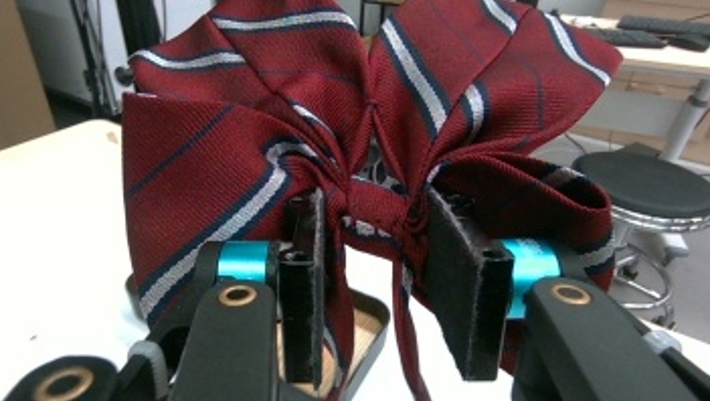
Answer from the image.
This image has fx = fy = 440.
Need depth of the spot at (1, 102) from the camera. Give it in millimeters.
1580 mm

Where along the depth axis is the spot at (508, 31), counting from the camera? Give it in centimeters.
14.3 cm

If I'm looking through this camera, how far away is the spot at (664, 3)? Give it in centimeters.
197.8 cm

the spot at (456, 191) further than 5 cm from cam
yes

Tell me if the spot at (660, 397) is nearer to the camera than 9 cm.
yes

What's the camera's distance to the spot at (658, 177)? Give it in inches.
43.8 in

